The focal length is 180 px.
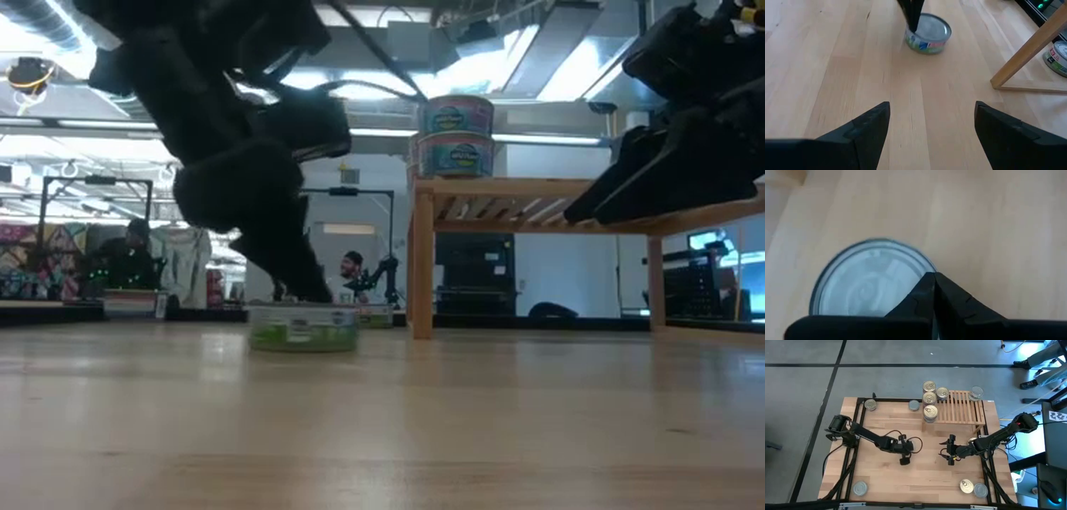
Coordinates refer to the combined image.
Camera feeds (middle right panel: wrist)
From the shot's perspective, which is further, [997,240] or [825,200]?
[825,200]

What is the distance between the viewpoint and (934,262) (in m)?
0.132

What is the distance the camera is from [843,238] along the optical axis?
5.66 inches

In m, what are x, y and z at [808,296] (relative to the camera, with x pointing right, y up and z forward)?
(-0.081, -0.031, 0.137)

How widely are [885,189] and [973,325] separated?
5.03 inches

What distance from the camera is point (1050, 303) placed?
11.9 cm

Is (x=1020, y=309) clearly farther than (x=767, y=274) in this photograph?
No

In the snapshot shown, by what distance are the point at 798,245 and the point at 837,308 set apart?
0.234ft

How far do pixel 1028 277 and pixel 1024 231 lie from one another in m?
0.033

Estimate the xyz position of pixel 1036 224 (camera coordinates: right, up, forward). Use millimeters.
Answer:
(85, 22, 131)

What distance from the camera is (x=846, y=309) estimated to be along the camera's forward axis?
0.367ft

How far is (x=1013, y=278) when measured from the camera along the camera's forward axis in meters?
0.125

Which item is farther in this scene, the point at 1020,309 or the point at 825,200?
the point at 825,200

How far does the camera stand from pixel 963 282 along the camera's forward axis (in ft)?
0.419

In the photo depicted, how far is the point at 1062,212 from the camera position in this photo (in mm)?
130

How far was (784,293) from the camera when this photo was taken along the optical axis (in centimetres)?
13.9

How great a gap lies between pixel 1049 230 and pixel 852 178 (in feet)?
0.517
